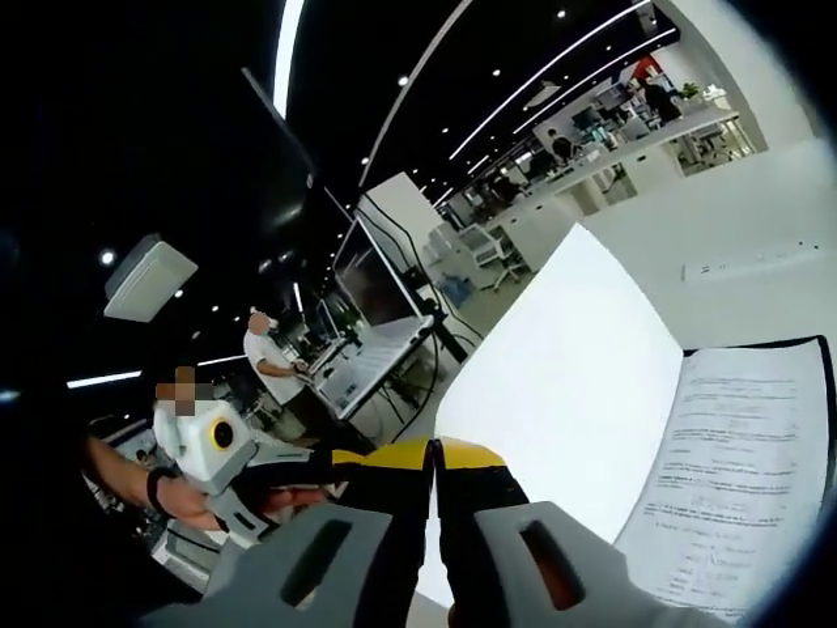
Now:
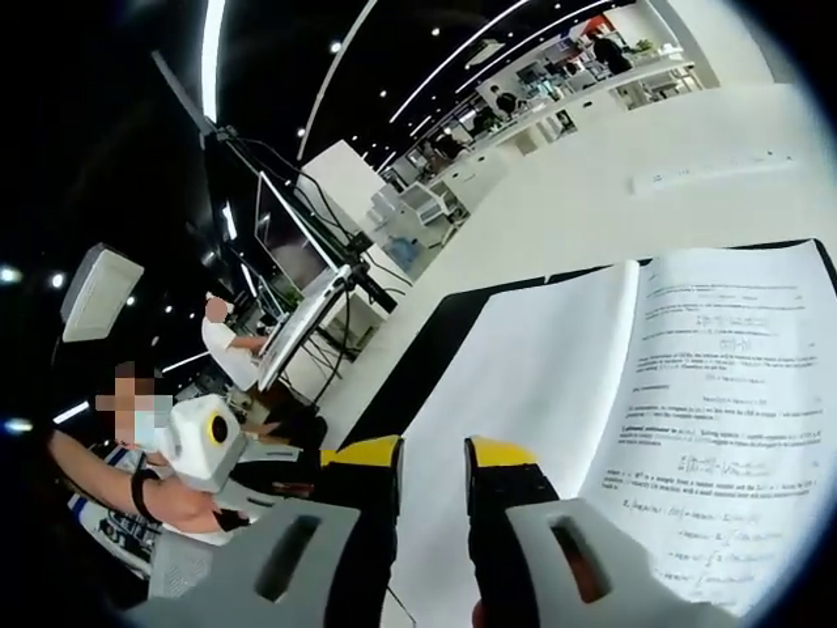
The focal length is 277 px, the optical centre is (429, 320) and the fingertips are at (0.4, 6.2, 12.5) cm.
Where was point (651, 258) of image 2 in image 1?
[695, 349]
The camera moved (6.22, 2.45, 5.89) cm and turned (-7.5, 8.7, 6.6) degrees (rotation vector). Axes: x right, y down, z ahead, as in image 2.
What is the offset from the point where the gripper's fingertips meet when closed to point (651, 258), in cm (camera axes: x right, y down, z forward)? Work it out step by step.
Same point in image 1: (695, 349)
Lens distortion: too large to triangulate
Estimated depth ≈ 17.6 cm
Right of the camera ≈ 19.0 cm
Down from the camera ≈ -5.3 cm
Offset = (right, down, depth) − fingertips = (19.0, -5.3, 17.6) − (0.4, 6.2, 12.5) = (18.6, -11.5, 5.1) cm
Between the fingers? no
